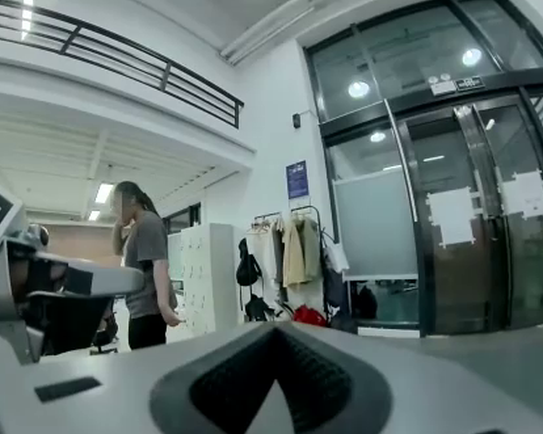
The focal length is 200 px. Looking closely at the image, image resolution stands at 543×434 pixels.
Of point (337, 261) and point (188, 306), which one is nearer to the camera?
point (337, 261)

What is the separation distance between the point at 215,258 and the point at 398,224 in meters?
2.465

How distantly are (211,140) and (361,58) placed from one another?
2.577 m

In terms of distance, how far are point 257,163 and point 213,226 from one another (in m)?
1.186

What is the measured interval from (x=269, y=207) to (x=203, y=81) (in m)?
2.270

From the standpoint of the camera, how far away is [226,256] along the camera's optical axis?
2.979m

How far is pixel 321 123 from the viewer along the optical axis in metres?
2.648

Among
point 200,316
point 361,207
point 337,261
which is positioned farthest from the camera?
point 200,316

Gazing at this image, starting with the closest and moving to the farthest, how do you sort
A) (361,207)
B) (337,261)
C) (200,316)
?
(337,261) < (361,207) < (200,316)

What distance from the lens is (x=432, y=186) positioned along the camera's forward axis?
5.929 feet

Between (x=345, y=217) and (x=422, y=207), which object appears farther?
(x=345, y=217)

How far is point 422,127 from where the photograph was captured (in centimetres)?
188.0

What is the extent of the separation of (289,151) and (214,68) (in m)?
2.297

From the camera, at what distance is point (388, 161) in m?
2.156

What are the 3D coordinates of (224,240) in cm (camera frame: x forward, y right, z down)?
(302.8, -72.6, 36.6)

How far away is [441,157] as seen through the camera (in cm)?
175.0

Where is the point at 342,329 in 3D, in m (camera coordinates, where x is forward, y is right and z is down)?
(1.633, 0.667, 1.051)

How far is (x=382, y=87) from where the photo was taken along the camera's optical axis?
2.210m

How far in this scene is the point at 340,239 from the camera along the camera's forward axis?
245.7 centimetres

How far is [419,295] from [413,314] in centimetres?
24.4

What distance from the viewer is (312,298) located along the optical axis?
222.8 centimetres

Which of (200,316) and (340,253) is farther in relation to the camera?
(200,316)

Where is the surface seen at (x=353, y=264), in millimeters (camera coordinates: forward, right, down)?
(2328, 1024, 587)
